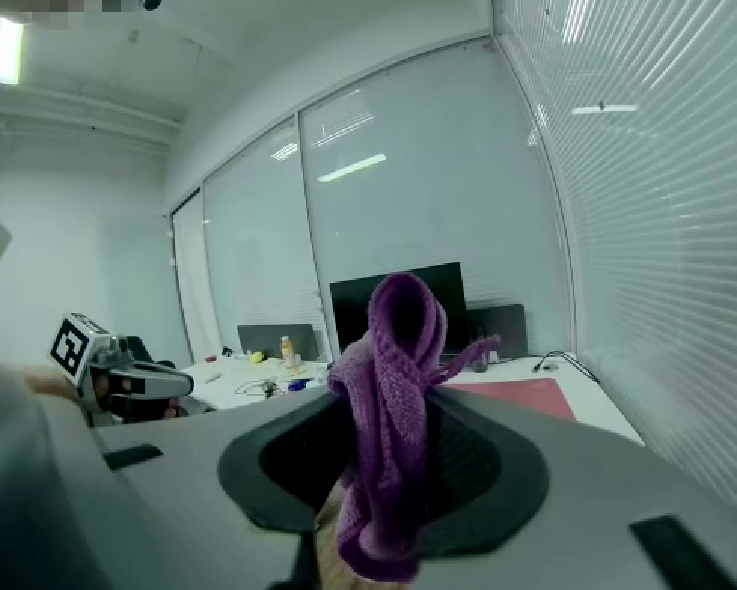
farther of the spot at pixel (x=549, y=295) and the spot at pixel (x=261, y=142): spot at pixel (x=261, y=142)
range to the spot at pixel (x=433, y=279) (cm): 84
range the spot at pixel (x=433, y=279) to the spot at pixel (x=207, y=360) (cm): 186
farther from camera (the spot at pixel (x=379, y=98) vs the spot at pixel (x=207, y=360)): spot at pixel (x=207, y=360)
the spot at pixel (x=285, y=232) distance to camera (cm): 140
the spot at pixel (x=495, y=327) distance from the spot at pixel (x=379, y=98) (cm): 132
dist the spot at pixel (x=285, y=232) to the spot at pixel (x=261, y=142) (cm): 79
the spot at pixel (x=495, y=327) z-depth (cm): 89
